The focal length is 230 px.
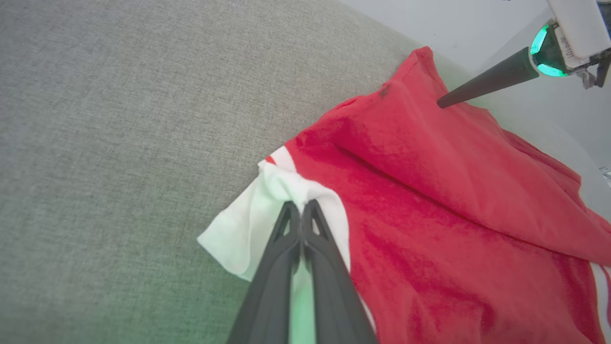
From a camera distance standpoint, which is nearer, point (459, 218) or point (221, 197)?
point (221, 197)

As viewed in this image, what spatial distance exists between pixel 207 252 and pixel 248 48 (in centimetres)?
14.2

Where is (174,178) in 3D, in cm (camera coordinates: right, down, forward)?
(-6.5, 0.7, 11.8)

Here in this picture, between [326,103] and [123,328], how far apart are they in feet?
0.539

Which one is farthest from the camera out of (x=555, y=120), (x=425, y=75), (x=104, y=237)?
(x=555, y=120)

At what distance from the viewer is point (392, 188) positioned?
15.6cm

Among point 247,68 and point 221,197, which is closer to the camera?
point 221,197

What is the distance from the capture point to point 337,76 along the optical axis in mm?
189

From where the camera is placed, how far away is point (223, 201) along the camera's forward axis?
121 mm

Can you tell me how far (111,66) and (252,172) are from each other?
10.2 centimetres

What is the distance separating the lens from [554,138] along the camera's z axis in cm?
30.4

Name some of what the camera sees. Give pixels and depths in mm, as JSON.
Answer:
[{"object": "garment", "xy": [429, 200], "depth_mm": 162}]

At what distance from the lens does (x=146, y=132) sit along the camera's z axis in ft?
0.400

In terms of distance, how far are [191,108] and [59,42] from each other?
3.34 inches

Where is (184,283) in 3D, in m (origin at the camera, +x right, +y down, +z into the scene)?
(-0.053, 0.053, 0.104)

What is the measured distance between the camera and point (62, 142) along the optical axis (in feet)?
0.351

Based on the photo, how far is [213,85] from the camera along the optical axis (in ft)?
0.483

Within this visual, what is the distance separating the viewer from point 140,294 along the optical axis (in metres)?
0.097
